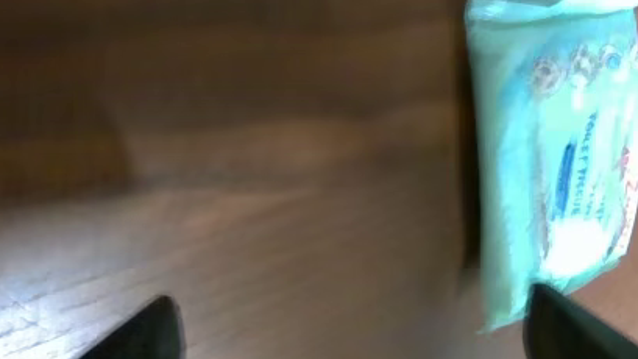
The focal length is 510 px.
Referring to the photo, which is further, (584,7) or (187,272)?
(584,7)

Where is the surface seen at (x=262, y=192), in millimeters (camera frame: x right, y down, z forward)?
(-16, 4, 147)

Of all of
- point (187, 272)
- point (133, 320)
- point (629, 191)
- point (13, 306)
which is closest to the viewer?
point (133, 320)

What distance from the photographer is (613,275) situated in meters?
0.30

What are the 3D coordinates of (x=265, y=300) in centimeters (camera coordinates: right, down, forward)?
(-1.6, 3.7, 15.7)

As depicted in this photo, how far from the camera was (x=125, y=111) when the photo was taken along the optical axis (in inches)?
4.75

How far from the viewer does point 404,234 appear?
0.18m

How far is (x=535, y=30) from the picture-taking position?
17.8 cm

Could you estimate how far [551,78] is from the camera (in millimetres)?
180

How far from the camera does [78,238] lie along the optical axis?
122 mm

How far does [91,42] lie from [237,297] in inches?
3.14

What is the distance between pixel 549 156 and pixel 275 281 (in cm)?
11.2

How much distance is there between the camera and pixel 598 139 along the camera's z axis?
199 millimetres

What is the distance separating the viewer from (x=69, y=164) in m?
0.12

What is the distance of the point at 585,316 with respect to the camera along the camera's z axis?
7.7 centimetres

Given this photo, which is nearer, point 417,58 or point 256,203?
point 256,203

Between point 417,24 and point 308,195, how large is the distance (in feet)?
0.22

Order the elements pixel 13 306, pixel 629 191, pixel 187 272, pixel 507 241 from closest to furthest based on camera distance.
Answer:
1. pixel 13 306
2. pixel 187 272
3. pixel 507 241
4. pixel 629 191

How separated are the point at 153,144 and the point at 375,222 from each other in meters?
0.08

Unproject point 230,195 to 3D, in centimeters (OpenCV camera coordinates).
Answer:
(-2.4, 0.4, 14.2)

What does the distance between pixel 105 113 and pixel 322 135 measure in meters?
0.06

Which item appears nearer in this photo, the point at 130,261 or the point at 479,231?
the point at 130,261

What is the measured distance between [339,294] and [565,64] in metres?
0.12
